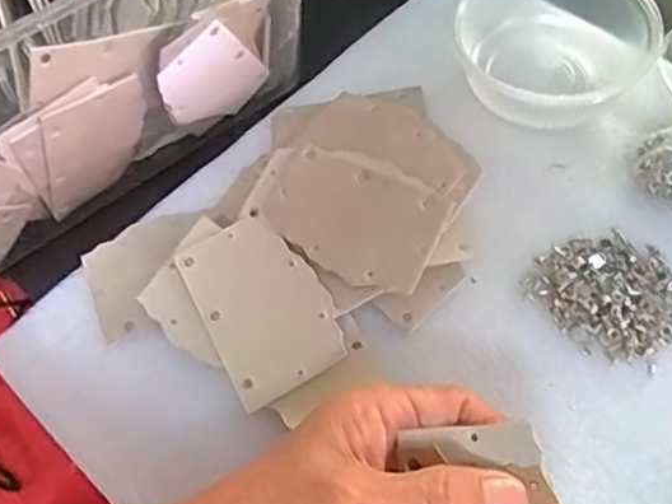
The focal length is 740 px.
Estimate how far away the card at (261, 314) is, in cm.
34.5
